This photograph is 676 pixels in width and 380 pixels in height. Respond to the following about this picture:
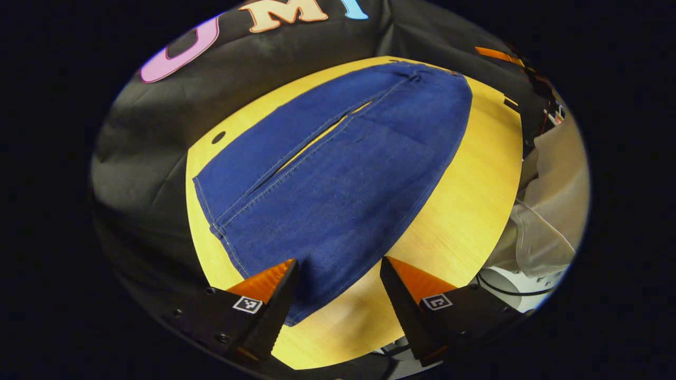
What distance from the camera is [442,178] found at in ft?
0.560

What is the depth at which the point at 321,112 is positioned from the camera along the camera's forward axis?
0.799 feet

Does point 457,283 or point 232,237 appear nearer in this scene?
point 457,283

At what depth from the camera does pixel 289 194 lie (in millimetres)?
186

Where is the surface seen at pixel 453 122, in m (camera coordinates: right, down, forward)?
(0.190, -0.132, 0.207)

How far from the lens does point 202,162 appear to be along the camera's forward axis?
0.219 metres

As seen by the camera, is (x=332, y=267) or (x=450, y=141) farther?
(x=450, y=141)

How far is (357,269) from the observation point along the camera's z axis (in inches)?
5.51

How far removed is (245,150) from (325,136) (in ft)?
0.412

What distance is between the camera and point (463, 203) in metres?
0.151

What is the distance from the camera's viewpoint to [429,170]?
17.6 centimetres

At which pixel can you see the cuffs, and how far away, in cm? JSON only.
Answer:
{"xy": [216, 211], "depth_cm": 18.7}

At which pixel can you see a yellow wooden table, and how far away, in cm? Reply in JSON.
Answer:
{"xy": [465, 211], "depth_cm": 14.6}

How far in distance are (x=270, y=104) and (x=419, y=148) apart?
27.6 centimetres

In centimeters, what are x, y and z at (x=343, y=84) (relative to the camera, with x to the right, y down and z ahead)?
(1.2, -24.9, 27.4)

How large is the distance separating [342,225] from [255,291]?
0.104m

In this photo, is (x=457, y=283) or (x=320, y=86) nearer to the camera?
(x=457, y=283)

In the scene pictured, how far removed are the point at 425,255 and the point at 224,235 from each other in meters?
0.228

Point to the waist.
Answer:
(422,70)

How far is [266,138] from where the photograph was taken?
0.757ft
